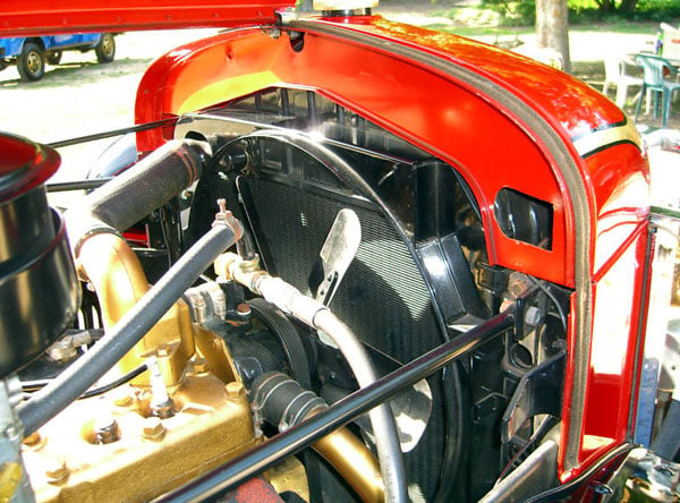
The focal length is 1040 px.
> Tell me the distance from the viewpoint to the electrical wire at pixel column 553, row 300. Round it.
around 107 centimeters
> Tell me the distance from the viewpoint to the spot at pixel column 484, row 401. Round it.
around 114 centimeters
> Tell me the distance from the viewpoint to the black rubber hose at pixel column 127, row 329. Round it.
around 94 centimeters
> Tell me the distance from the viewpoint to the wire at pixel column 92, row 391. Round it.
around 107 centimeters
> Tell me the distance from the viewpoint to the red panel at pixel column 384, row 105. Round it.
around 119 centimeters
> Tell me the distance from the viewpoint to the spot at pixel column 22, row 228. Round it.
around 75 centimeters
